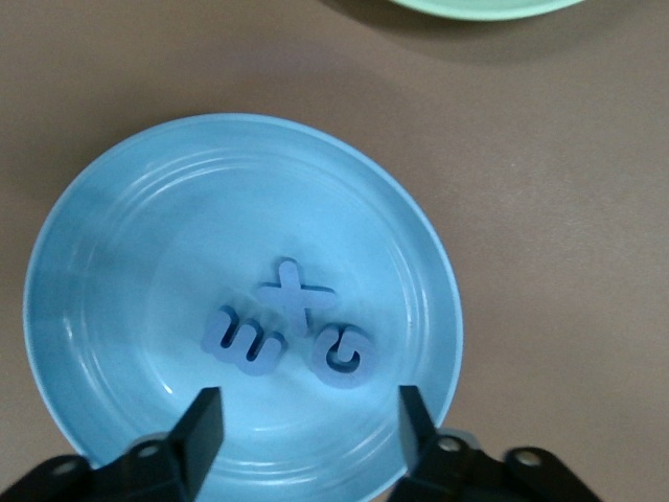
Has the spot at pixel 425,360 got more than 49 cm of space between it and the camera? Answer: no
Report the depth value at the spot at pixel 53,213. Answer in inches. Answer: About 7.2 in from the camera.
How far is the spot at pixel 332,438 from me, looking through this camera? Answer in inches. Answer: The depth is 8.6 in.
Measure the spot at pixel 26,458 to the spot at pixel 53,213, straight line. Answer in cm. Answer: 14.9 cm or so.
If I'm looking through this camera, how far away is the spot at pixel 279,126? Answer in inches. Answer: Close to 6.9 in.
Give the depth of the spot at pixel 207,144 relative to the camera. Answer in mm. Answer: Estimated at 182 mm.
